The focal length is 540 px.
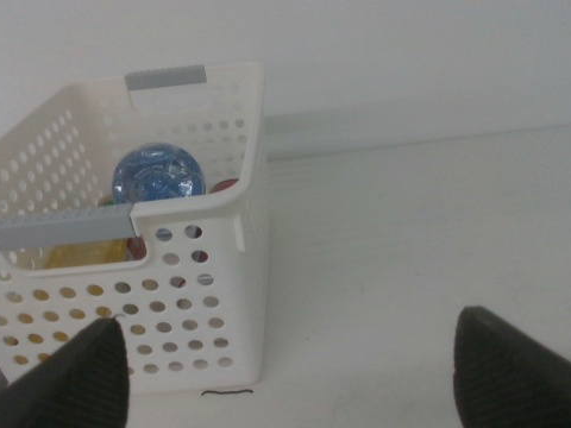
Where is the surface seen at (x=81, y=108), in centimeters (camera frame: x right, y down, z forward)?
(-18.0, -9.3, 47.3)

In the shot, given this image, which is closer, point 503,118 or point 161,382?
point 161,382

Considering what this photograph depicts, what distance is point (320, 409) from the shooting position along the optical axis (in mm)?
316

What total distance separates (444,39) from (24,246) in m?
0.48

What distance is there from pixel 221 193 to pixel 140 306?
7.6cm

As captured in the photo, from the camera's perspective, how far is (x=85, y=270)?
0.26 metres

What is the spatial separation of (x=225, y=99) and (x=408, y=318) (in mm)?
245

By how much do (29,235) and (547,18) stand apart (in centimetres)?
54.6

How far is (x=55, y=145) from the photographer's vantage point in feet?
1.42

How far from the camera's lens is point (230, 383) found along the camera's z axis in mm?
322

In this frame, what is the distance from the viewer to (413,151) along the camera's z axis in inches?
23.98

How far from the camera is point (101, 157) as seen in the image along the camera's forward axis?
1.635ft

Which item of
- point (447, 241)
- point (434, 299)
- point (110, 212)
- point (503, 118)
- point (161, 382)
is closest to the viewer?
point (110, 212)

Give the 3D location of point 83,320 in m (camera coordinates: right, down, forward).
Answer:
(-0.104, 0.055, 0.277)

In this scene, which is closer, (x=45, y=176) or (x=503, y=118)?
(x=45, y=176)

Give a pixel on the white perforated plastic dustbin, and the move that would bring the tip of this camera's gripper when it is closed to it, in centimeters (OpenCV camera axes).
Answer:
(190, 312), offset (-5.0, 1.9, 15.4)

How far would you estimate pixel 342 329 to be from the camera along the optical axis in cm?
37.4

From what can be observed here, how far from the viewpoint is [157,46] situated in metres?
0.56
